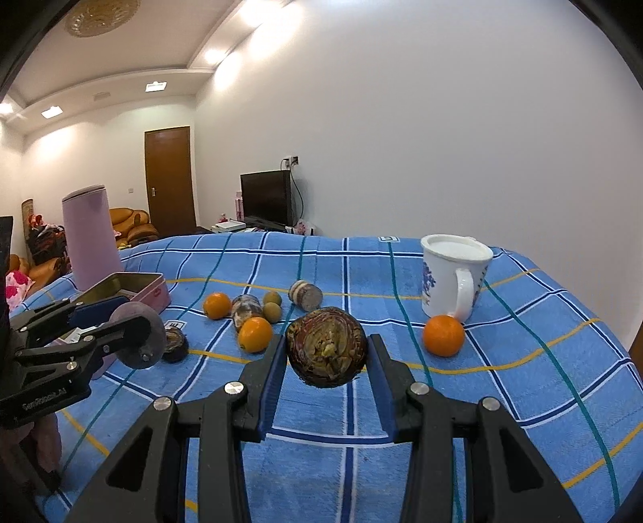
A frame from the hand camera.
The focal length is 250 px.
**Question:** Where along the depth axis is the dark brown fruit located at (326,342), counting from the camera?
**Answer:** 0.107 m

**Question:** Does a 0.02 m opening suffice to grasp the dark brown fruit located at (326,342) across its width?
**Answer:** No

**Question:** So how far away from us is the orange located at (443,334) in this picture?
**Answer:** 0.226 m

